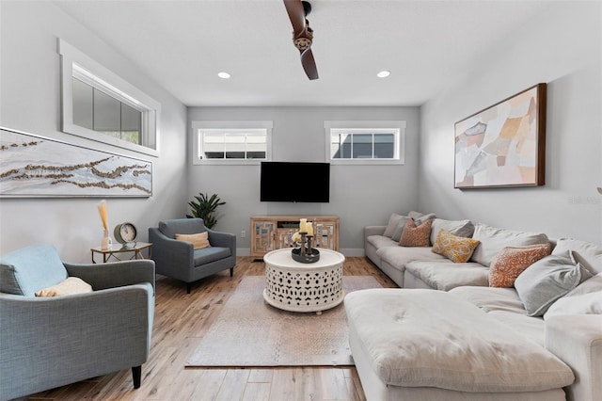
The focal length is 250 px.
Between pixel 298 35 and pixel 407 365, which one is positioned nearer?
pixel 407 365

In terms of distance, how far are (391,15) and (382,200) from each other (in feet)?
9.89

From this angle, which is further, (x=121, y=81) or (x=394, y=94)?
(x=394, y=94)

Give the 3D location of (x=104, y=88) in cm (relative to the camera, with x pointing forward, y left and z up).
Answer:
(274, 215, 123)

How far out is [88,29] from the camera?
2.41 meters

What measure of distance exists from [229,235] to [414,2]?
3.19 metres

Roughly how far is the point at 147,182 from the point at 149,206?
336mm

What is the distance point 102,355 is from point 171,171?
304cm

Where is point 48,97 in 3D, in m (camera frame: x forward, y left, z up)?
(2.04, 2.05, 0.84)

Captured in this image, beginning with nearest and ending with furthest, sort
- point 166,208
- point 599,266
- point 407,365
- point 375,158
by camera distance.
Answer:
point 407,365 → point 599,266 → point 166,208 → point 375,158

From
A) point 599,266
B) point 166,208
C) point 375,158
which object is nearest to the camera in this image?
point 599,266

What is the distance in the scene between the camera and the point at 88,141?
2.41 metres

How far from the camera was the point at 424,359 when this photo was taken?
1.07 m

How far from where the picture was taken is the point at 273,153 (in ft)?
15.0

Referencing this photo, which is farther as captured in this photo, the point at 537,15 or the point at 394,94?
the point at 394,94

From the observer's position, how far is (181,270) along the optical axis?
9.57 ft

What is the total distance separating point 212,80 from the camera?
3.44m

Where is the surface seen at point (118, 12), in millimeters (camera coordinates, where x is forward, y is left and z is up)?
(2176, 1591, 1632)

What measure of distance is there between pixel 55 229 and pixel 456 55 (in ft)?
14.1

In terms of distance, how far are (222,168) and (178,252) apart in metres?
2.05

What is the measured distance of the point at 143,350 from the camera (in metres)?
1.52

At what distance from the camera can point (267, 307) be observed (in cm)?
257

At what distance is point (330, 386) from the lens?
1.55 metres
